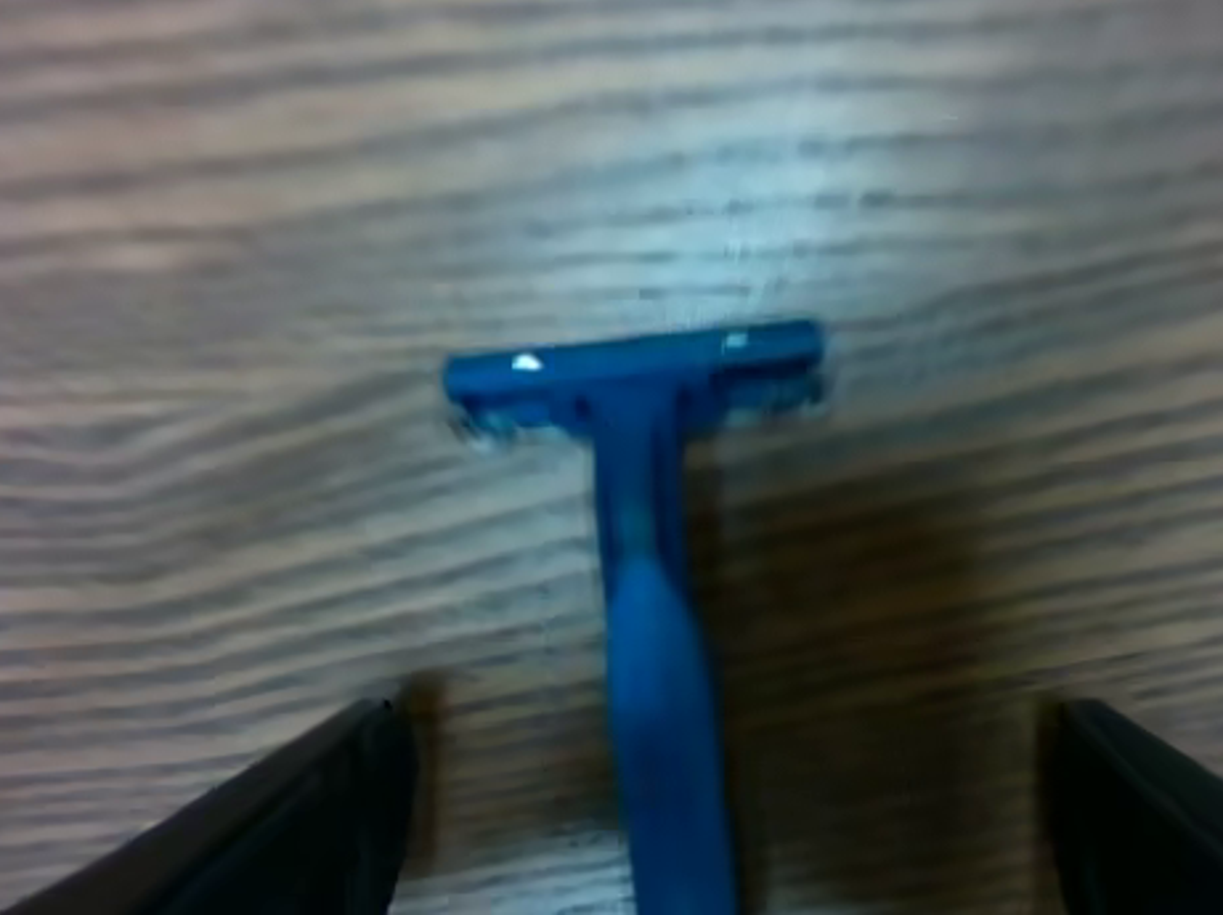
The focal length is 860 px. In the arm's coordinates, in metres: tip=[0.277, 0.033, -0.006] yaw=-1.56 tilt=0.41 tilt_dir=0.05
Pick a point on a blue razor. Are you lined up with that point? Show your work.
Blue razor: pixel (638, 393)
Going straight down, the gripper lands at: (714, 749)
Offset right in the picture ~ -0.009 m
Offset up in the picture ~ 0.039 m
Picture right, in the arm's axes = (cos(yaw), sin(yaw)) = (cos(-1.56), sin(-1.56)) = (0.011, -1.000)
Picture up, in the arm's axes = (-sin(yaw), cos(yaw)) = (1.000, 0.011)
Move = offset right * picture right + offset up * picture up = -0.009 * (0.011, -1.000) + 0.039 * (1.000, 0.011) = (0.039, 0.009) m
Target = tip + move = (0.277, 0.033) + (0.039, 0.009) = (0.316, 0.042) m
Distance to move = sqrt(0.039**2 + 0.009**2) = 0.040 m
Lined up (within 0.02 m)? 0.040 >= 0.02, so no
